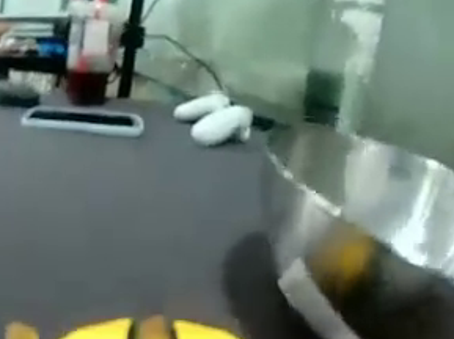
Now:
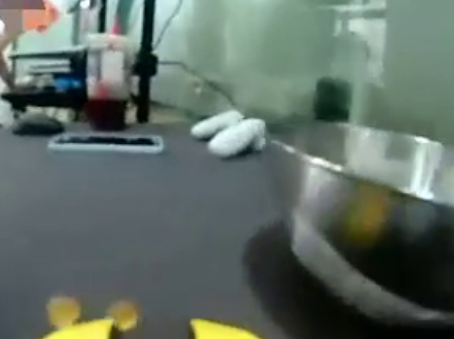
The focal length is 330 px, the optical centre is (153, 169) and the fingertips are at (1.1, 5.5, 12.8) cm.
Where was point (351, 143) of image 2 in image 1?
[352, 164]
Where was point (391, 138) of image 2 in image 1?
[396, 158]
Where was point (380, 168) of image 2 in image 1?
[379, 200]
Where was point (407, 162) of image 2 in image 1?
[408, 187]
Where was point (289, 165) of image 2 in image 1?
[284, 188]
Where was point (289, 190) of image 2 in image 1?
[280, 217]
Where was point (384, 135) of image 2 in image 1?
[387, 153]
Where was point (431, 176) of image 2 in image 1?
[430, 208]
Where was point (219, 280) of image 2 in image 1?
[193, 281]
